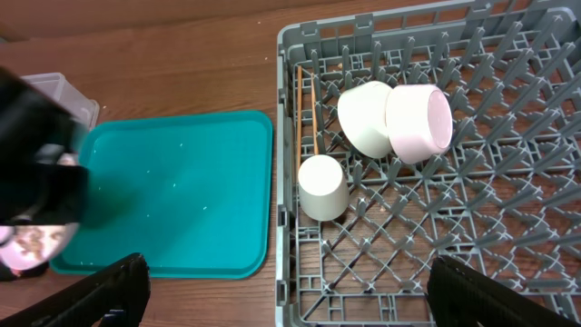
estimated width of the small white cup seen at (323, 190) - 6.2 cm
